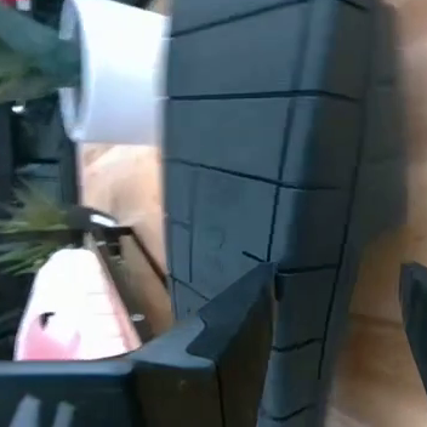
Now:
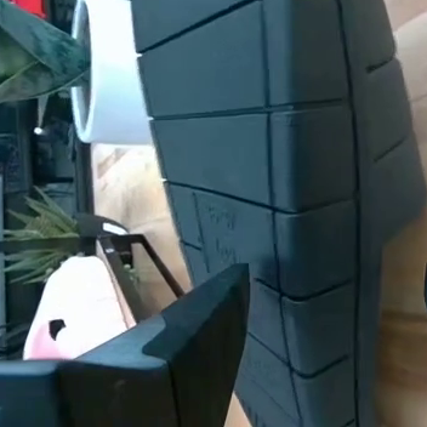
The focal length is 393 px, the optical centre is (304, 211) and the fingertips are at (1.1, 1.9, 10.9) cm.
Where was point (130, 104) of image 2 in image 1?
[123, 108]
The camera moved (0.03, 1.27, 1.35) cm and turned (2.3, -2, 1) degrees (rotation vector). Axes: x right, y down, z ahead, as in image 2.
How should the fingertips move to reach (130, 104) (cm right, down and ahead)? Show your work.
Same point in image 1: (123, 108)
Lens distortion: small
Corrected for the turn = (123, 108) rotated by (-2.3, 2, -1) degrees = (139, 129)
Shift in y = 129 - 104 = 25 px
Pixels from centre = 129 - 211 = -82 px
Depth = (focal length * move down - pixels from centre * move ahead) / shift = (393 * 1.27 - (-82) * 1.35) / 25 = (499.11 - (-110.7)) / 25 = 609.81 / 25 = 24.4 cm
Right of the camera = (x - centre x) * depth / focal length = (130 - 304) * 24.4 / 393 = -10.8 cm
Down from the camera = (y - centre y) * depth / focal length = (104 - 211) * 24.4 / 393 = -6.6 cm
Offset = (right, down, depth) - fingertips = (-10.8, -6.6, 24.4) - (1.1, 1.9, 10.9) = (-11.9, -8.5, 13.5) cm
Between the fingers? no
